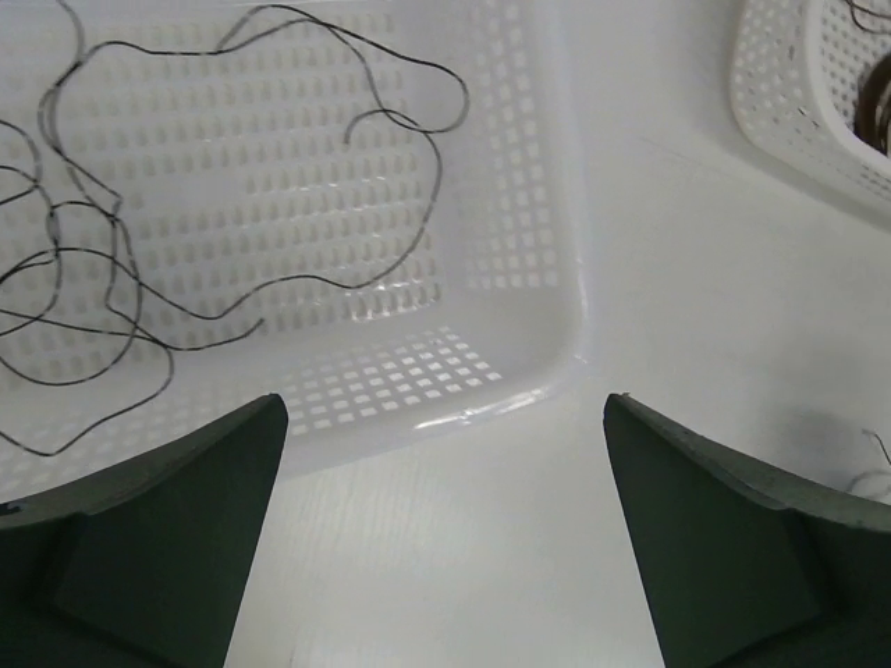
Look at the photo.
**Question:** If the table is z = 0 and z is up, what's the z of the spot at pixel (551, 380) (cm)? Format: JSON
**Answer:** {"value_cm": 10.2}

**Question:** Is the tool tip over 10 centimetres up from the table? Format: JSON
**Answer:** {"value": true}

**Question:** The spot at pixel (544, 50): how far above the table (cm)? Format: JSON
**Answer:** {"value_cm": 10.3}

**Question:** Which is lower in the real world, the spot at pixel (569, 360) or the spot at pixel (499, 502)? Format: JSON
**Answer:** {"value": "spot at pixel (499, 502)"}

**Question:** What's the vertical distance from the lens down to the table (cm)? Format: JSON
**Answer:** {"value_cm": 33.1}

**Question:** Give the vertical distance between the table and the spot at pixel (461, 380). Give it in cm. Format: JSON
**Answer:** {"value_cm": 8.4}

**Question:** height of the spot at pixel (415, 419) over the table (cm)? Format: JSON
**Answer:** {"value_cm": 10.1}

